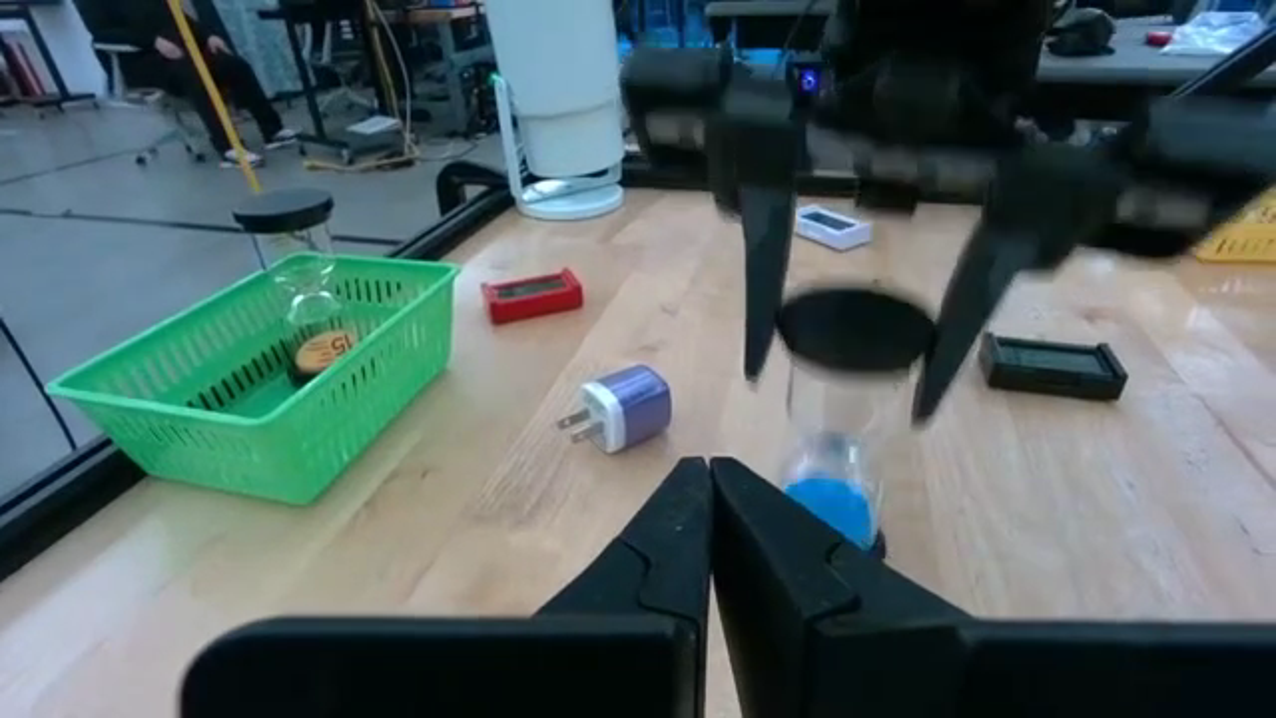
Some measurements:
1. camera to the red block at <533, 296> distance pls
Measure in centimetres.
Roughly 41.9 centimetres from the viewpoint.
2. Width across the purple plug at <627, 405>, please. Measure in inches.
1.4 inches, roughly.
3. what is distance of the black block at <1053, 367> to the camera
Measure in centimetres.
I'd estimate 32.9 centimetres.
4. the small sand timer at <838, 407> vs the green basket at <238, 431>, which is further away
The green basket.
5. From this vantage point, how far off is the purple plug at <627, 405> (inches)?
11.4 inches or so.
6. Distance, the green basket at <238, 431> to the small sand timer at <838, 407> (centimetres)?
Straight line: 21.7 centimetres.
